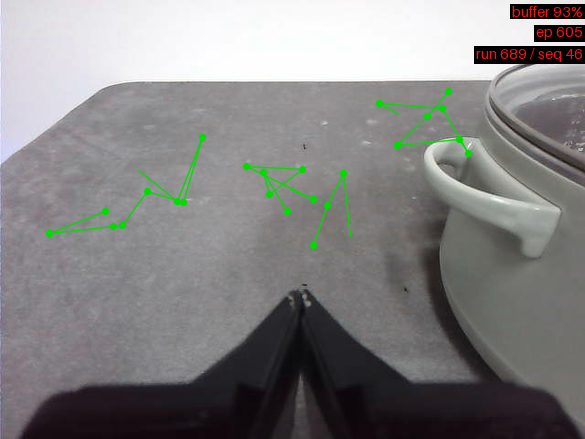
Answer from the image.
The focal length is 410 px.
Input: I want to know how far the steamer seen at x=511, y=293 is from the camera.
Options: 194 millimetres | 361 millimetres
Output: 194 millimetres
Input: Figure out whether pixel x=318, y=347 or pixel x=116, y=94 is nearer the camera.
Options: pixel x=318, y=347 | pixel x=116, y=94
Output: pixel x=318, y=347
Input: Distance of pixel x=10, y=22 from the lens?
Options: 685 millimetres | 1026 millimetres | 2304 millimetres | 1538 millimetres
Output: 685 millimetres
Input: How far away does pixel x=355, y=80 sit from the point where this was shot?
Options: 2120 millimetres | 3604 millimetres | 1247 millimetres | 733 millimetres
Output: 733 millimetres
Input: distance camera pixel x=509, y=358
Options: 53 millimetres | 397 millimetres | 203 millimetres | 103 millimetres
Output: 203 millimetres
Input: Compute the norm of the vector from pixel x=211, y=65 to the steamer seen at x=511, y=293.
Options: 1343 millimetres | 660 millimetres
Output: 660 millimetres
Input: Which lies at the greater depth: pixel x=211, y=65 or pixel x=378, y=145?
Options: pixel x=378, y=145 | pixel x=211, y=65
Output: pixel x=211, y=65
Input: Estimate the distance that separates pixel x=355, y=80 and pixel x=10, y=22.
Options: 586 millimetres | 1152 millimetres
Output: 586 millimetres
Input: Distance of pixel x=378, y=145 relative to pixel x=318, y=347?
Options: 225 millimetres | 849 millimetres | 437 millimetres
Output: 437 millimetres
